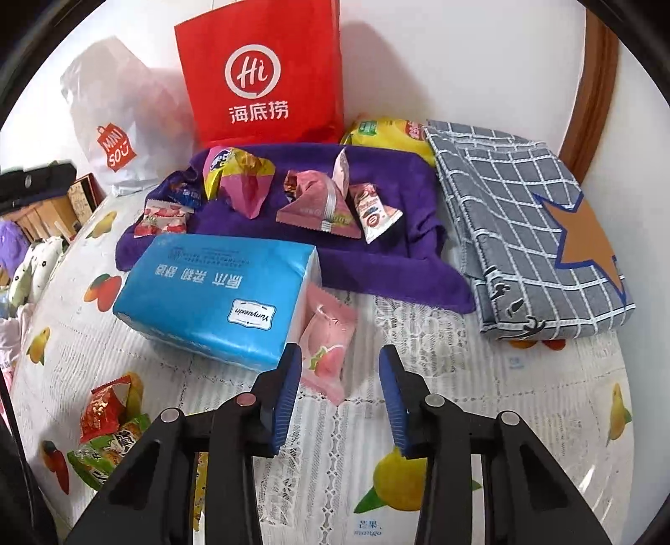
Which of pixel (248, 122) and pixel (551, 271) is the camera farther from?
Pixel (248, 122).
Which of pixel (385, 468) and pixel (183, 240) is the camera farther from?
Pixel (183, 240).
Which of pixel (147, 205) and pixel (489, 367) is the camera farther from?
Pixel (147, 205).
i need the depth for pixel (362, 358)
18.5cm.
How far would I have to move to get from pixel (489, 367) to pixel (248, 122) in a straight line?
41.7cm.
